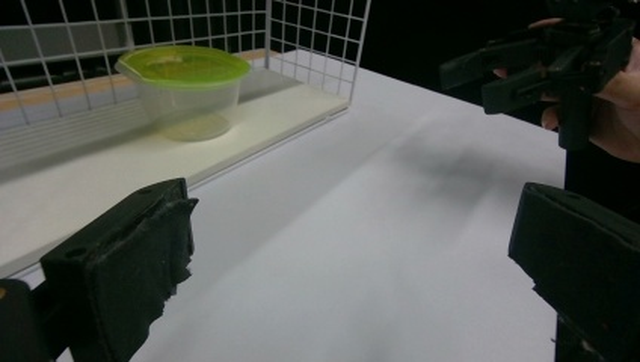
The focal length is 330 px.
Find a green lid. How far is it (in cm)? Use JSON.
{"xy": [178, 65], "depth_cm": 31.5}
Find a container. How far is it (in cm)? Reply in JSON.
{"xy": [189, 109], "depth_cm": 27.7}
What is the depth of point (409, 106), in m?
0.498
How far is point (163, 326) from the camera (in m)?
0.174
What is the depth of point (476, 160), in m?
0.383
